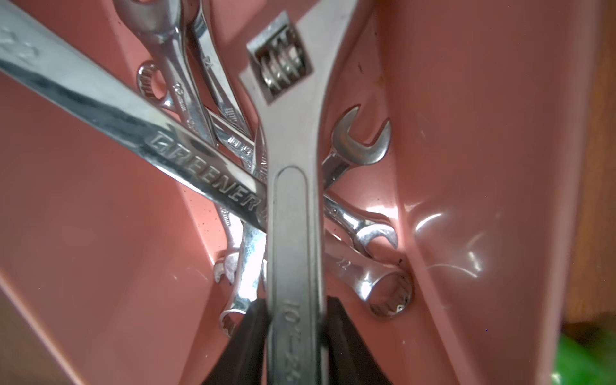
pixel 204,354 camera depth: 14 centimetres
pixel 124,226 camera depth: 11 centimetres
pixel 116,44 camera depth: 12 centimetres
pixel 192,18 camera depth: 10 centimetres
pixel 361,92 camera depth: 11 centimetres
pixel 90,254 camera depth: 9 centimetres
